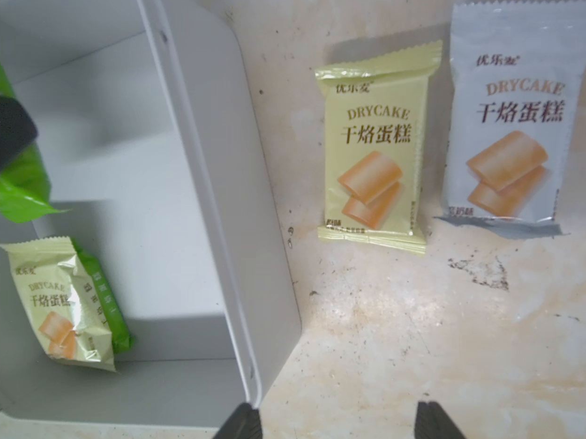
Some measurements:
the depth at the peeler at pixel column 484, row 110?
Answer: I can't spot any peeler.
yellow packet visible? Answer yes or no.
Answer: yes
